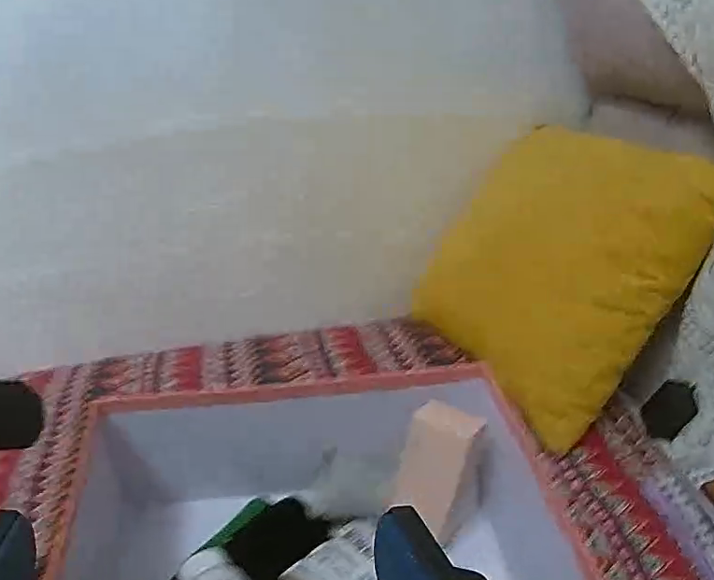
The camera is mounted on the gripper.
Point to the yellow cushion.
574,269
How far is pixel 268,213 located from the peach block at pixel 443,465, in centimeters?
45.7 centimeters
